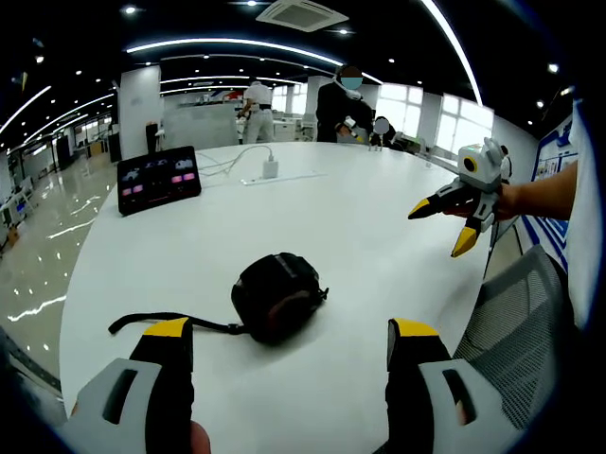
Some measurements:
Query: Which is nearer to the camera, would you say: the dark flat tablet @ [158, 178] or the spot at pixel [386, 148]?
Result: the dark flat tablet @ [158, 178]
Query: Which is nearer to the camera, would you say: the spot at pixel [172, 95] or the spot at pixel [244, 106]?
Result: the spot at pixel [244, 106]
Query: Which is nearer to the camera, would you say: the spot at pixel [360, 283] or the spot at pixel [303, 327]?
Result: the spot at pixel [303, 327]
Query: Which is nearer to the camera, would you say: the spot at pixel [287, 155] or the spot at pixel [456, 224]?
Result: the spot at pixel [456, 224]
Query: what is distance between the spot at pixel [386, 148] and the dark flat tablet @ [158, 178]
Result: 1.80 m
